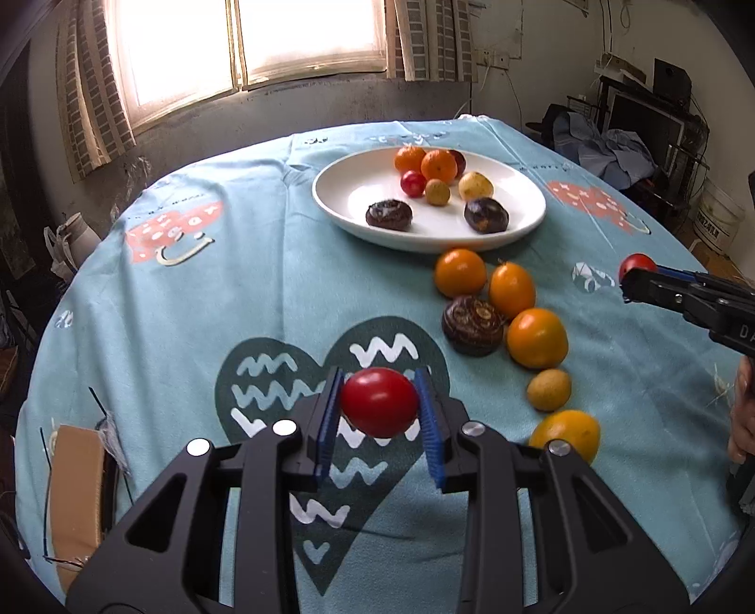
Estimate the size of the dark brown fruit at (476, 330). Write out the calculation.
True span: about 4.2 cm
Endpoints: (453, 300), (493, 352)
Apparent span = sqrt((493 - 453)^2 + (352 - 300)^2) = 66 px
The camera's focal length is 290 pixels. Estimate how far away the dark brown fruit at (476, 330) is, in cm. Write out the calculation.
Distance from the camera = focal length * true span / apparent span = 290 * 4.2 / 66 = 18.5 cm
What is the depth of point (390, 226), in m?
0.25
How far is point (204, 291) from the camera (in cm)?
22.1
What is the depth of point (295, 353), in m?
0.18
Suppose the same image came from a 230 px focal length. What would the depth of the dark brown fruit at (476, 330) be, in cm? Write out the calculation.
Distance from the camera = focal length * true span / apparent span = 230 * 4.2 / 66 = 14.6 cm
